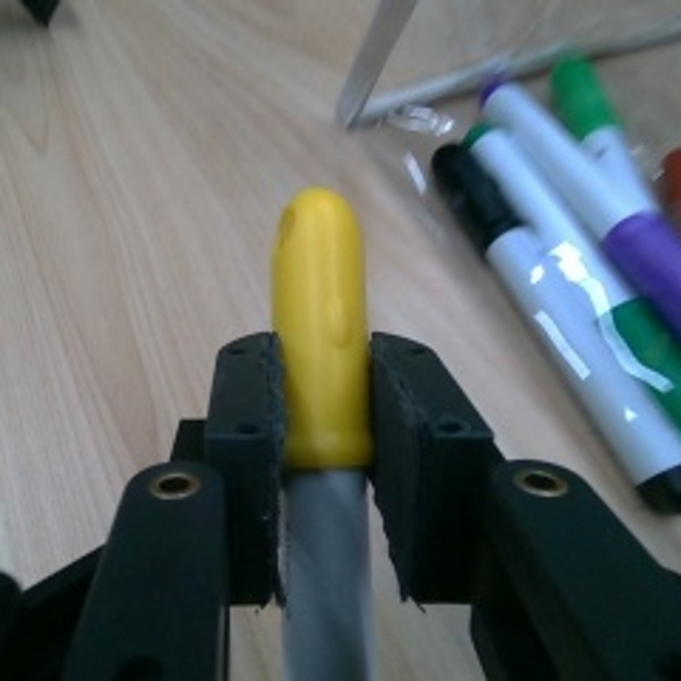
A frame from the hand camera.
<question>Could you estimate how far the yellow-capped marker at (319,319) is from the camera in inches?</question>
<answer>I'd say 3.9 in.</answer>
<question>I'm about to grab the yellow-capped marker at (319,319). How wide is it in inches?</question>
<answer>Just about 0.6 in.</answer>
